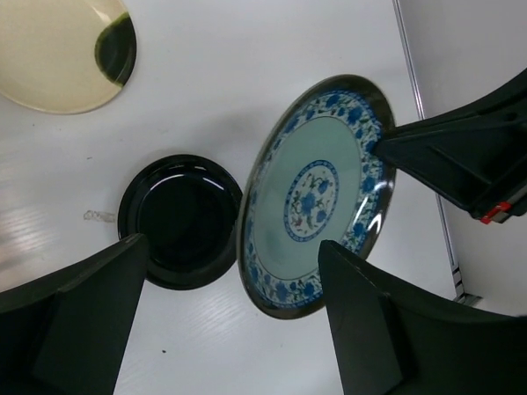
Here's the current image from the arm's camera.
Question: camera-relative depth of the blue-patterned plate at (318, 186) versus the black plate at (181, 201): closer or farther?
Answer: closer

Question: Is the blue-patterned plate at (318, 186) found to the left or right of the black plate at (181, 201) in this wrist-cam image?
Answer: right

